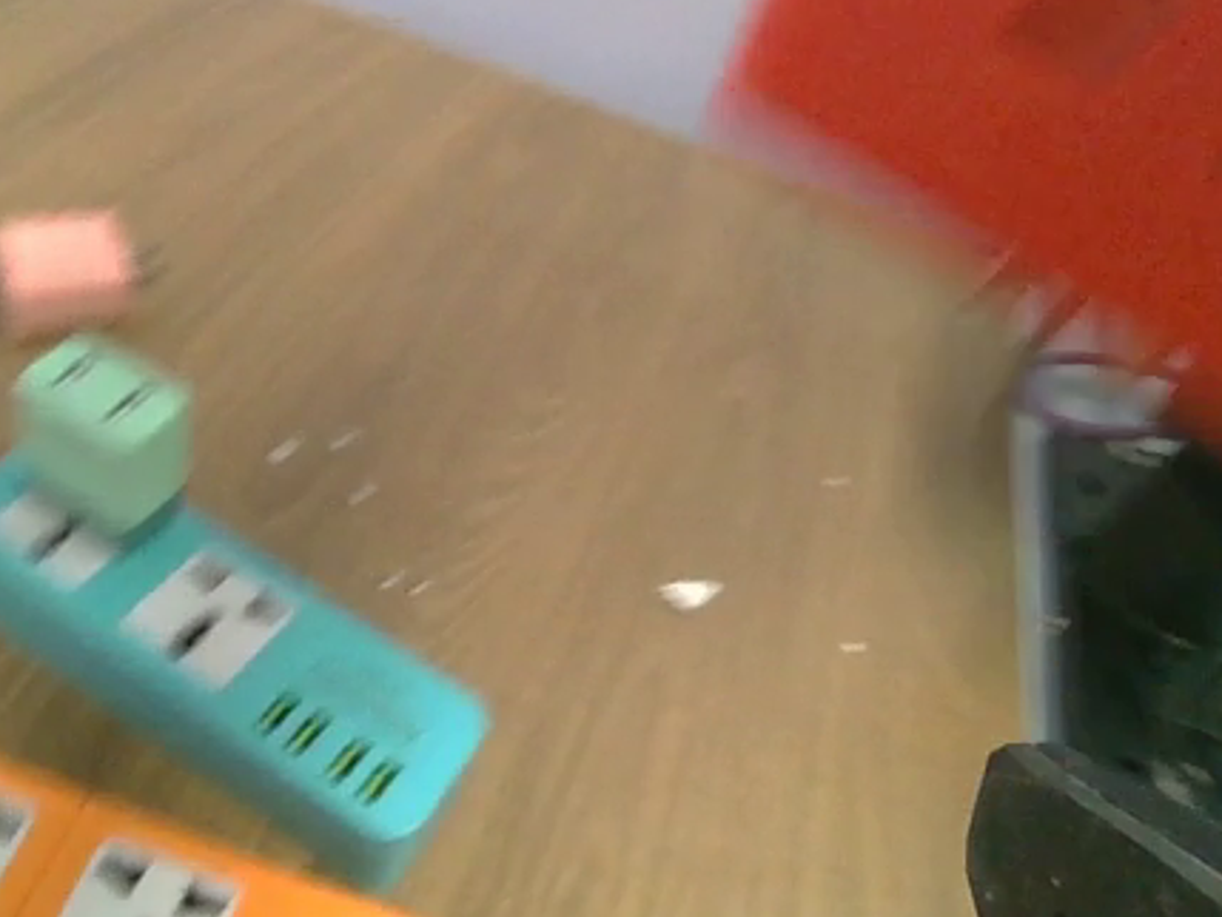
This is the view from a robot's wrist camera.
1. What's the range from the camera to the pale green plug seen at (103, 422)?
28 centimeters
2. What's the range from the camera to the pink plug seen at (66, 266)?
40 centimeters
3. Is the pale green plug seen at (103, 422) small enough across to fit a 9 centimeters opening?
yes
